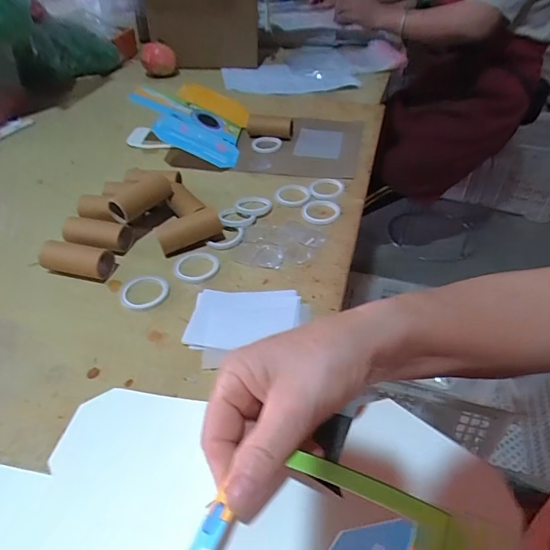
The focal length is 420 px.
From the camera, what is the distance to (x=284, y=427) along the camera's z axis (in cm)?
20.7

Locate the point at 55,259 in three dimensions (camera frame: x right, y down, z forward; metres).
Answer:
(-0.234, -0.017, 0.442)

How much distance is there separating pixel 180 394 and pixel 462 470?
0.701 feet

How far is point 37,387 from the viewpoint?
0.351 metres

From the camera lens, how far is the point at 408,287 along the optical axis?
1049 millimetres

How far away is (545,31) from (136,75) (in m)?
1.135

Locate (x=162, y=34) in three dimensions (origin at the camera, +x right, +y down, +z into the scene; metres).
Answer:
(-0.274, -0.585, 1.011)

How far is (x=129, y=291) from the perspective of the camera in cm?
43.2

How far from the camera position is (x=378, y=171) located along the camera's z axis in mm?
1209

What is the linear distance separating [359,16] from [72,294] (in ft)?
3.416

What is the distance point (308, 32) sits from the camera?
1127 millimetres

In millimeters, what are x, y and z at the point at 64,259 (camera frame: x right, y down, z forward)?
(-223, -17, 440)

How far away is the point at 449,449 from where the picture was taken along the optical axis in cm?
27.7

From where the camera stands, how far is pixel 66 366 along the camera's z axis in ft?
1.201

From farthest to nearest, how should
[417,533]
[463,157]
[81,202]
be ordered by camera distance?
[463,157] → [81,202] → [417,533]

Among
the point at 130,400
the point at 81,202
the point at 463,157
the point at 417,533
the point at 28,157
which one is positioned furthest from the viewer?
the point at 463,157

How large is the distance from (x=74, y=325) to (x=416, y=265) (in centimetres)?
144.0

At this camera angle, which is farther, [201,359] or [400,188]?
[400,188]

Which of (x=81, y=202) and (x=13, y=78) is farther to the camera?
(x=13, y=78)

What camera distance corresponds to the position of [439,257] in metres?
1.665

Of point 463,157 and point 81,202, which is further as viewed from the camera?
point 463,157

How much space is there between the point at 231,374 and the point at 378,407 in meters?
0.108

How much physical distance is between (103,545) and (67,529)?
0.028m
